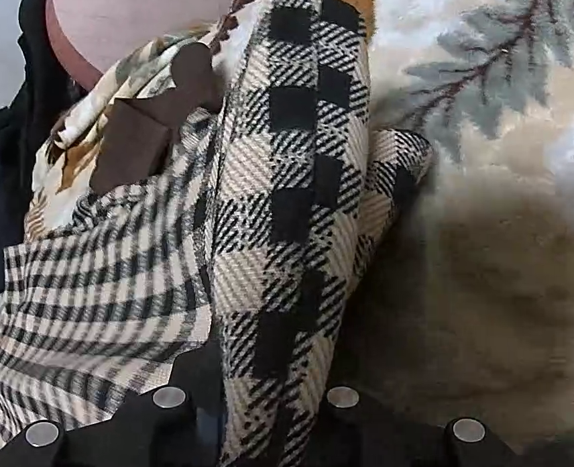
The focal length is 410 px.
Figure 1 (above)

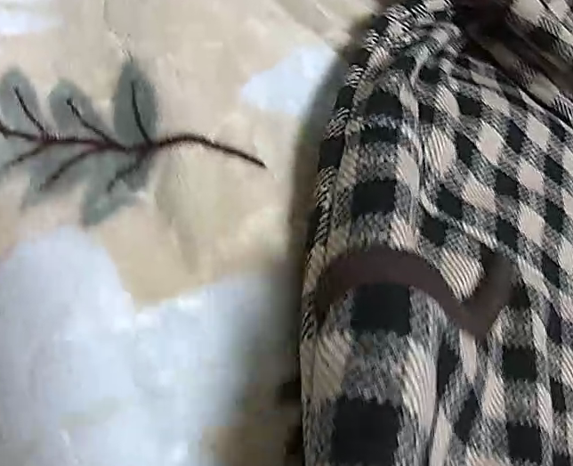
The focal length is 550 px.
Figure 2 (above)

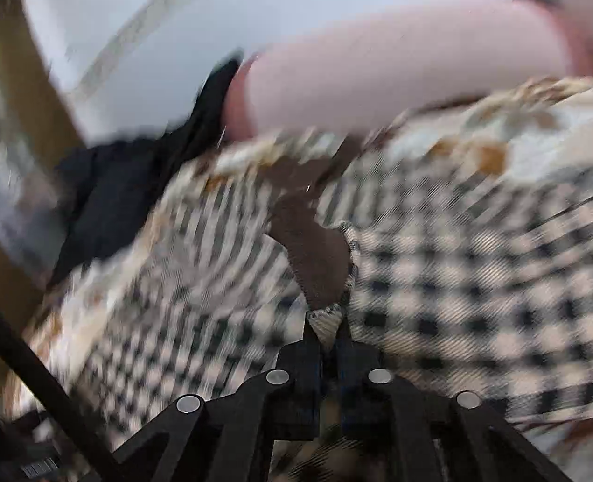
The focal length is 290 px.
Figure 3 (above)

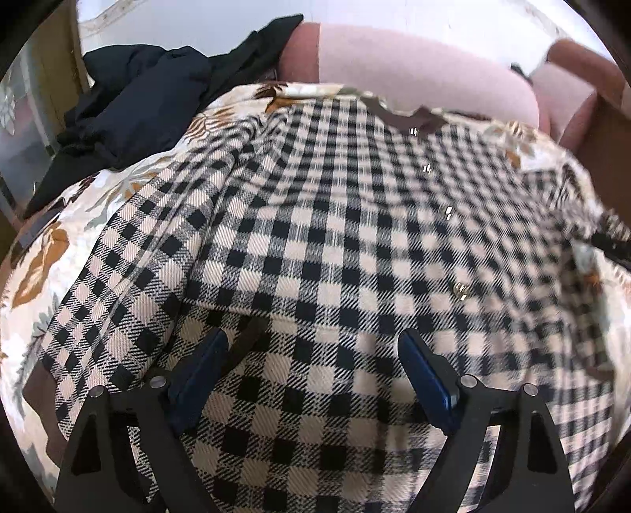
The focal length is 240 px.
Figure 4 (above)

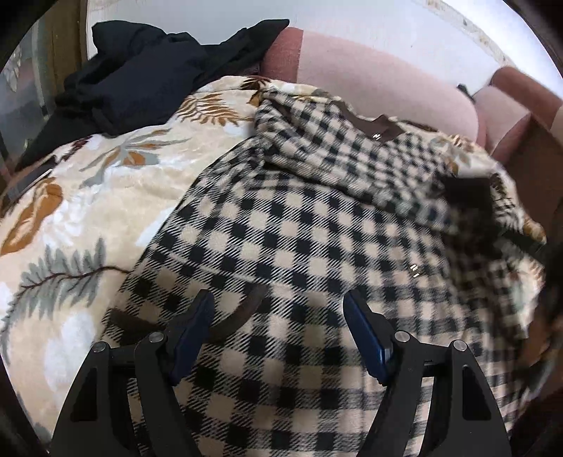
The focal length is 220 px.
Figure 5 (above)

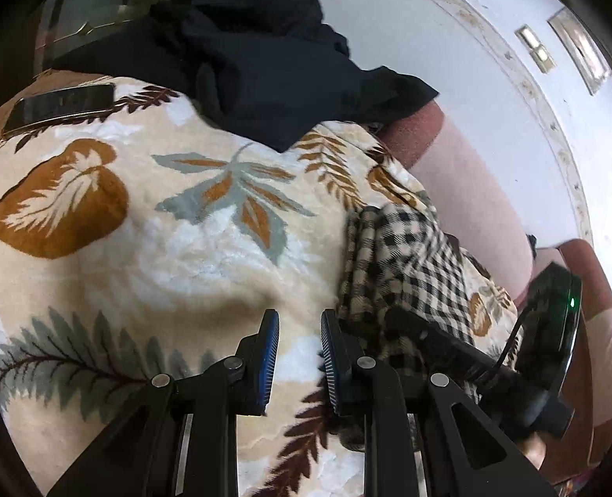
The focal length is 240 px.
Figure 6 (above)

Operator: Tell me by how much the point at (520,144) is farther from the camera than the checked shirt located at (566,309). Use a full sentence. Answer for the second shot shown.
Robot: From the camera, the point at (520,144) is more distant than the checked shirt located at (566,309) by 0.03 m.
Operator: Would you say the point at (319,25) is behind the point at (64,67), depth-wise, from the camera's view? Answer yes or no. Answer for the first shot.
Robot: no
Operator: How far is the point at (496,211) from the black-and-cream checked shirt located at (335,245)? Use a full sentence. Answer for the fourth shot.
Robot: Measured in 3D, the distance from the point at (496,211) to the black-and-cream checked shirt located at (335,245) is 0.20 m.
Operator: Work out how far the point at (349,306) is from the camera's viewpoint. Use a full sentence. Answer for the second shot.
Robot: In camera coordinates, the point at (349,306) has a depth of 0.13 m.
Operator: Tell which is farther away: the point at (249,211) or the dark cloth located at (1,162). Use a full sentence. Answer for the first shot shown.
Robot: Of the two, the point at (249,211) and the dark cloth located at (1,162), the farther is the dark cloth located at (1,162).
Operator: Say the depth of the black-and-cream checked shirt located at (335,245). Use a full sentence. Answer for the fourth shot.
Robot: Seen from the camera, the black-and-cream checked shirt located at (335,245) lies at a depth of 0.17 m.
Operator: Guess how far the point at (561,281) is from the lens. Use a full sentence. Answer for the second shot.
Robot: The range from the camera to the point at (561,281) is 0.20 m.
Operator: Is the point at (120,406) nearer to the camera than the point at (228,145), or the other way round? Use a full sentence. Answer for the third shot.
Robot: Between the point at (228,145) and the point at (120,406), the one closer to the camera is the point at (120,406).
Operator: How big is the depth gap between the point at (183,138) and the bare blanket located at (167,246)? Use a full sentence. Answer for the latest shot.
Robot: The front-to-back separation from the bare blanket located at (167,246) back to the point at (183,138) is 0.06 m.
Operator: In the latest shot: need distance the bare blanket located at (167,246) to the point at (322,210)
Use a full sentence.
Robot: Going straight from the bare blanket located at (167,246) to the point at (322,210) covers 0.17 m.
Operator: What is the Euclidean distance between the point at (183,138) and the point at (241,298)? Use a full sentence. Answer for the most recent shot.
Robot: The 3D distance between the point at (183,138) and the point at (241,298) comes to 0.19 m.
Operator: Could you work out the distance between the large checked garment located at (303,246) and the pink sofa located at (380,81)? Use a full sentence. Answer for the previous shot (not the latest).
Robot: The distance from the large checked garment located at (303,246) to the pink sofa located at (380,81) is 0.54 m.
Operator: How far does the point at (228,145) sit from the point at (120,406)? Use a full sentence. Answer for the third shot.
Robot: Going straight from the point at (120,406) to the point at (228,145) covers 0.56 m.
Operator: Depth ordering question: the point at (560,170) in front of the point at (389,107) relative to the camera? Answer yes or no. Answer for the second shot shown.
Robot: no
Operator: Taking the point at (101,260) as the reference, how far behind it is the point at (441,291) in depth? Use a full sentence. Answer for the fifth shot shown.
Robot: With the point at (101,260) set to zero depth, the point at (441,291) sits at 0.02 m.
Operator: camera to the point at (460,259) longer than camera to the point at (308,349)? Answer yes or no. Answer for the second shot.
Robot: yes
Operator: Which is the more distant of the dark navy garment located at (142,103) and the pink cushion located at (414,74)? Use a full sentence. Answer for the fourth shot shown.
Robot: Of the dark navy garment located at (142,103) and the pink cushion located at (414,74), the more distant from the viewpoint is the pink cushion.
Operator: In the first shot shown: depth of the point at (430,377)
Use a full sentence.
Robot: The estimated depth of the point at (430,377) from the camera is 0.12 m.
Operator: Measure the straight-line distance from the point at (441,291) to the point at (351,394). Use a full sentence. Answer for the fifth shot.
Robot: The real-world distance between the point at (441,291) and the point at (351,394) is approximately 0.13 m.
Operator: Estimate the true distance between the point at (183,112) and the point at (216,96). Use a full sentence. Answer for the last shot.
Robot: The real-world distance between the point at (183,112) and the point at (216,96) is approximately 0.05 m.
